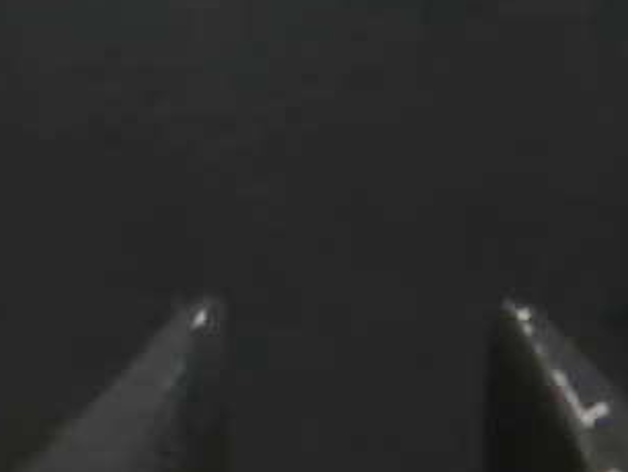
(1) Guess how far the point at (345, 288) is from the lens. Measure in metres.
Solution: 0.332 m.
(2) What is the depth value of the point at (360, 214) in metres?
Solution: 0.349 m.
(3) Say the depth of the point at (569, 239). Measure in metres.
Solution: 0.345 m.
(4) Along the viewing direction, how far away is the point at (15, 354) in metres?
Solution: 0.317 m.
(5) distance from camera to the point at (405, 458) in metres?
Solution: 0.300 m.
